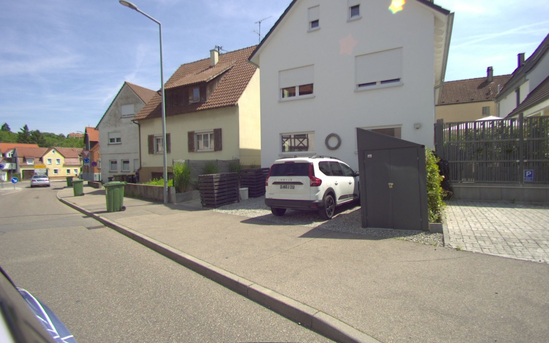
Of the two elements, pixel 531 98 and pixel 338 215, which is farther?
pixel 531 98

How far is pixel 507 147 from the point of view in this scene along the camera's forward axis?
8.08 metres

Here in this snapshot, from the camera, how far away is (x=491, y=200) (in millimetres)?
8203

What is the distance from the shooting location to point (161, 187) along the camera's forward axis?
13.0 meters

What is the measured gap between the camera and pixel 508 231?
4928 mm

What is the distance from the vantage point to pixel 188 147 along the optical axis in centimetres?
1891

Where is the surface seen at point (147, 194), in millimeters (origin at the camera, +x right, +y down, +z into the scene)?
(-6187, 1187, 14325)

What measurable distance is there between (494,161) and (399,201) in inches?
187

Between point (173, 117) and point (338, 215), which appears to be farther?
point (173, 117)

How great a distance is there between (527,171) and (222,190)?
9.18 m

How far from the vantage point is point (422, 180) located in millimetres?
5439

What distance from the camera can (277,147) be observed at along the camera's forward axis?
1379cm

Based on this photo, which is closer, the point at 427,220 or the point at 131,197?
the point at 427,220

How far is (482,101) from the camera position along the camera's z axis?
87.7ft

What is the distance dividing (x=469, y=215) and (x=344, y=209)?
326 centimetres

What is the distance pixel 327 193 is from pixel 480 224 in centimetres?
316

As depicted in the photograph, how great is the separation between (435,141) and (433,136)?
3.09 ft

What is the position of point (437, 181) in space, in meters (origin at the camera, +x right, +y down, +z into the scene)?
(3.43, 0.22, 5.86)

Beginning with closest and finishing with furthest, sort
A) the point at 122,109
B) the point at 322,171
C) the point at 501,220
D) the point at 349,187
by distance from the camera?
the point at 501,220 < the point at 322,171 < the point at 349,187 < the point at 122,109

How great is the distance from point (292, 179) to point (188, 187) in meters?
7.51

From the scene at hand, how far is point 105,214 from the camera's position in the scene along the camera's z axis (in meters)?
9.98

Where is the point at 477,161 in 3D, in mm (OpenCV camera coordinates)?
(6071, -262, 8377)

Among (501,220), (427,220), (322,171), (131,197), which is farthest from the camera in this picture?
(131,197)
